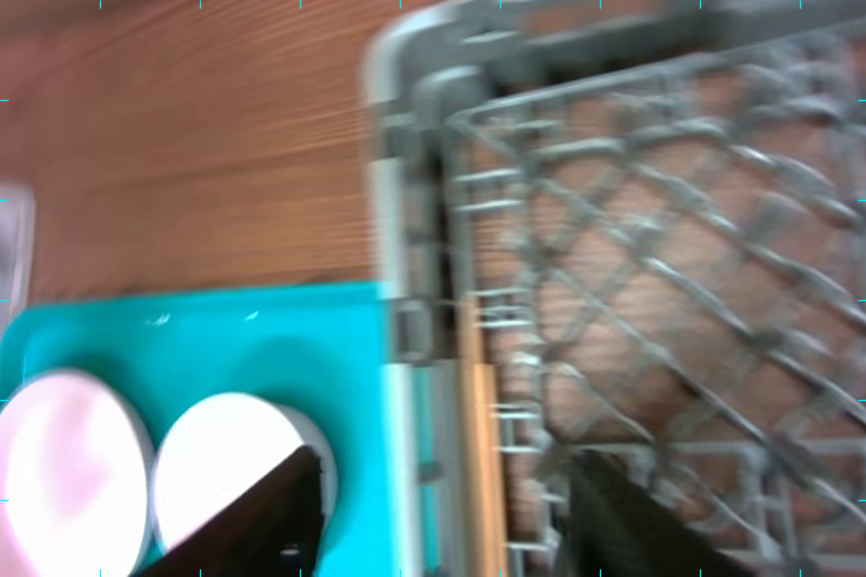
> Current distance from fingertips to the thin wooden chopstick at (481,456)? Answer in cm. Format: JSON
{"value_cm": 20.8}
